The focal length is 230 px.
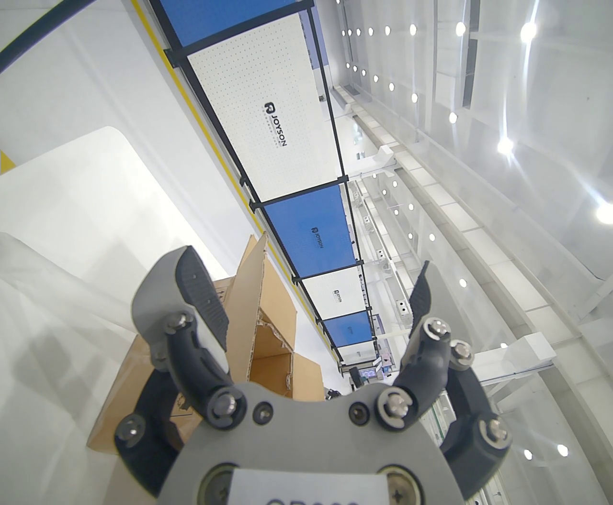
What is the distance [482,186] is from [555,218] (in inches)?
96.80

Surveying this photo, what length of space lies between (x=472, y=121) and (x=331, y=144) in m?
7.92

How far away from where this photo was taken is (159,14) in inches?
58.42

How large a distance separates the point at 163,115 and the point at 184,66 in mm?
612

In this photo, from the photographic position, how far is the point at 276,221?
9.466ft

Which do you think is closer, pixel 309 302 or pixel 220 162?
pixel 220 162

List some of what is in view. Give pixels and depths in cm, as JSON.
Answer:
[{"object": "ceiling", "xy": [502, 200], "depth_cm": 690.6}]

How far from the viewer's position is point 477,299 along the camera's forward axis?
7.42 m

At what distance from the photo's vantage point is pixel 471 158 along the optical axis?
7.68 meters

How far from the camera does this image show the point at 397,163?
10.35 meters

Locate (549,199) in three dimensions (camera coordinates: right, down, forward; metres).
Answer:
(6.208, -1.407, 5.576)

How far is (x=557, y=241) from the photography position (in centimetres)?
557.8

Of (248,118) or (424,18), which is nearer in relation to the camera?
(248,118)

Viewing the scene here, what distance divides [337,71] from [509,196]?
33.872 ft

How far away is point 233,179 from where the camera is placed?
7.854 ft

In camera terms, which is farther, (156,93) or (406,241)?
(406,241)

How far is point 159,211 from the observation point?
18.57 inches

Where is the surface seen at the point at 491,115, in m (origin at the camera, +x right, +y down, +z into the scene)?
(5.448, -4.196, 6.586)
